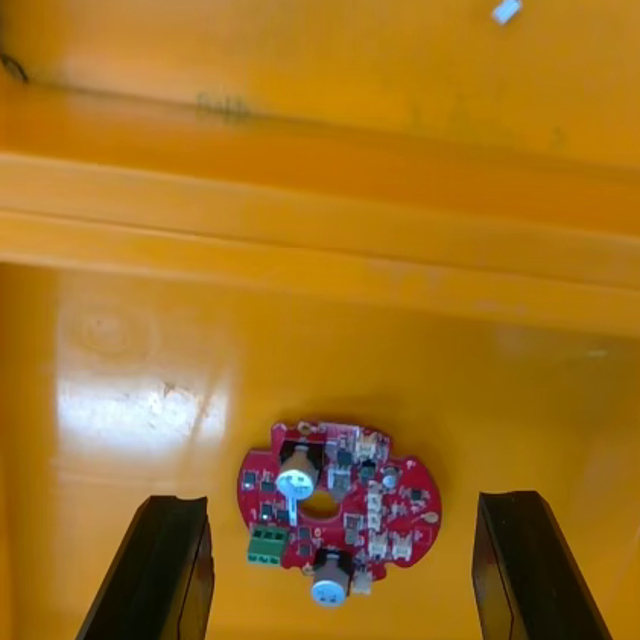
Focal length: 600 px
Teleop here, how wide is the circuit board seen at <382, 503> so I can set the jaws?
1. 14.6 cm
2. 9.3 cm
2
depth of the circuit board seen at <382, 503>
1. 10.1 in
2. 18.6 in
1
